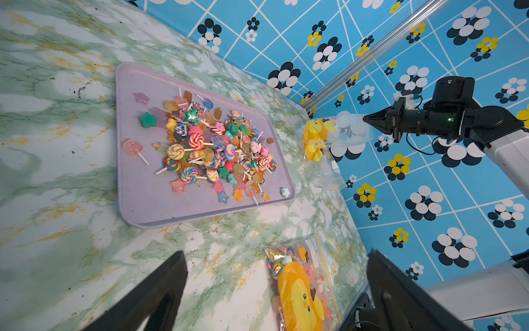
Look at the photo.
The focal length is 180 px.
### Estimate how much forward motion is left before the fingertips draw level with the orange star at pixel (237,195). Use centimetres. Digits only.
23.4

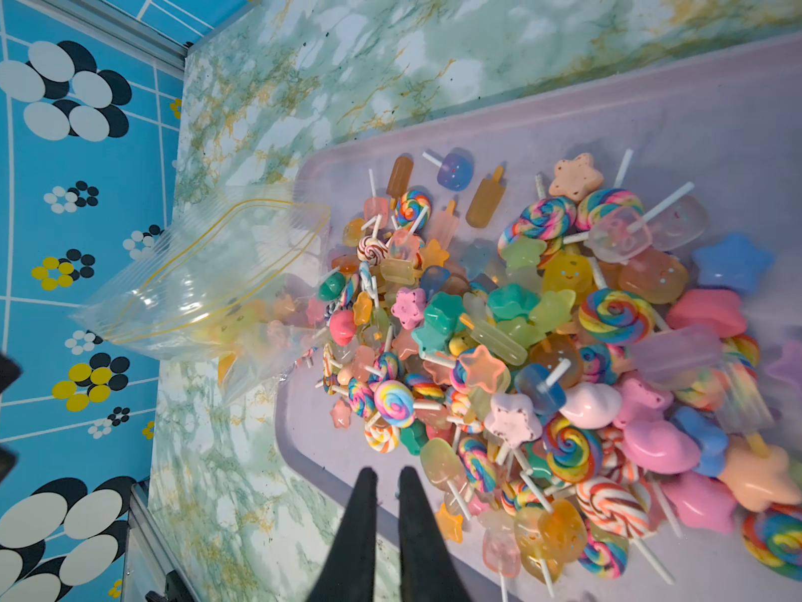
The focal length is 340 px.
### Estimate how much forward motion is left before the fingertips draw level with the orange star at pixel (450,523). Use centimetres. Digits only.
6.7

